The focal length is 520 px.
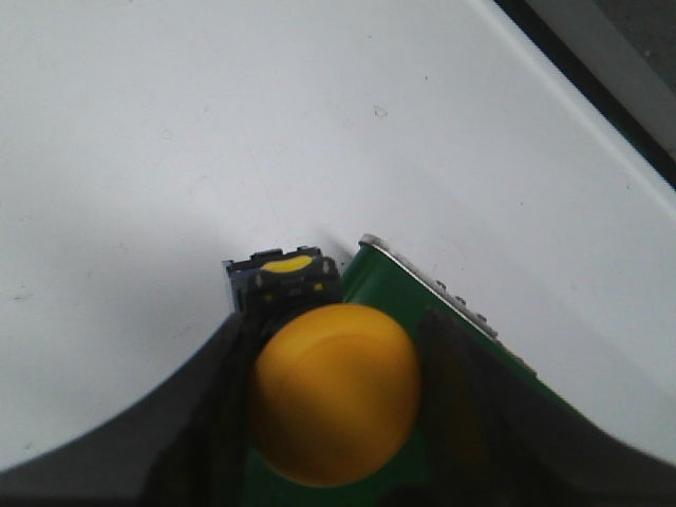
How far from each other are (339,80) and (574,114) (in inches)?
6.89

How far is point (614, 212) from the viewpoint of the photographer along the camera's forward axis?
38.0cm

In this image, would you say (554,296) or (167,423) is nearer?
(167,423)

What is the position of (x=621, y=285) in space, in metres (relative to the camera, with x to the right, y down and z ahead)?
(0.204, 0.039, 0.379)

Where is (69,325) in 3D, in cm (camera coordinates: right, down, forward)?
(-13.5, 4.7, 26.3)

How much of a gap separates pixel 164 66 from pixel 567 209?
10.97 inches

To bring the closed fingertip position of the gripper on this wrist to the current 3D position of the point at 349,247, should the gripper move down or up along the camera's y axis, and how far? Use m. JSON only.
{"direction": "up", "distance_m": 0.024}

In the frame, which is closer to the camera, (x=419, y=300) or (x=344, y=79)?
(x=419, y=300)

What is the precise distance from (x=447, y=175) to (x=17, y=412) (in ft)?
0.89

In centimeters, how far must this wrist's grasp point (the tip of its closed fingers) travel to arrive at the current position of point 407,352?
1.8

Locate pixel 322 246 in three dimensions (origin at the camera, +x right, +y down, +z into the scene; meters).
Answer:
(-0.010, 0.009, 0.308)

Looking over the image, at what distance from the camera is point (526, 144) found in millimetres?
359

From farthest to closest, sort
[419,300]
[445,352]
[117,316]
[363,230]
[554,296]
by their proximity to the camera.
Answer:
[554,296] → [363,230] → [117,316] → [419,300] → [445,352]

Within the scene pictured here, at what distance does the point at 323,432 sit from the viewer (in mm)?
105

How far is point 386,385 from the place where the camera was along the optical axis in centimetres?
10.8

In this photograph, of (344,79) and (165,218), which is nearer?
(165,218)

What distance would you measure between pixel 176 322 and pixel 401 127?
0.18m

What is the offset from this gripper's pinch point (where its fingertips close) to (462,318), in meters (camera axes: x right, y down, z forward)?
(0.061, 0.009, 0.138)

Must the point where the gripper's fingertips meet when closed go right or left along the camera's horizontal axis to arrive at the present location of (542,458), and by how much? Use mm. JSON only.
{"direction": "right", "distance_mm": 24}

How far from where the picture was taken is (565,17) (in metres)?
0.34

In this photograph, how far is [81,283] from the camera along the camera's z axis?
26.6 centimetres

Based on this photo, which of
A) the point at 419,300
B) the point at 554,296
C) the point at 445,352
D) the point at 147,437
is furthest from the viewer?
the point at 554,296

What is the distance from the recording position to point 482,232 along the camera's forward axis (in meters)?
0.34

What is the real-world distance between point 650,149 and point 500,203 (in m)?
0.13

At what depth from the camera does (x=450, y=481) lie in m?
0.09

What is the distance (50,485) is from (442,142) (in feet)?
1.03

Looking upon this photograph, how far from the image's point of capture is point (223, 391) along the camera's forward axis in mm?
80
